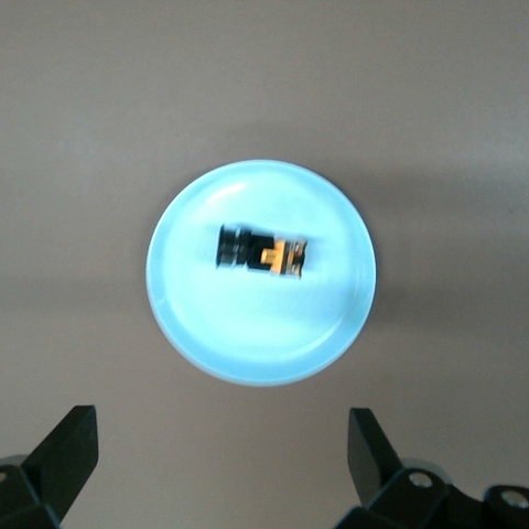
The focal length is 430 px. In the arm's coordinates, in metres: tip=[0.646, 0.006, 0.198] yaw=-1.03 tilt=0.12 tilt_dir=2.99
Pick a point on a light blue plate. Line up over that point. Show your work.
Light blue plate: pixel (251, 327)
Where the gripper would land: (255, 300)
Gap right in the picture ≈ -0.003 m
Gap up in the picture ≈ -0.025 m
Picture right, in the arm's axes = (cos(yaw), sin(yaw)) = (cos(-1.03), sin(-1.03)) = (0.515, -0.857)
Picture up, in the arm's axes = (-sin(yaw), cos(yaw)) = (0.857, 0.515)
Move = gap right × picture right + gap up × picture up = -0.003 × (0.515, -0.857) + (-0.025) × (0.857, 0.515) = (-0.023, -0.010) m
Goal = tip + move = (0.646, 0.006) + (-0.023, -0.010) = (0.623, -0.004) m
Length of the move = √((-0.023)² + (-0.010)²) = 0.025 m
Lined up already (within 0.02 m)? 0.025 ≥ 0.02, so no
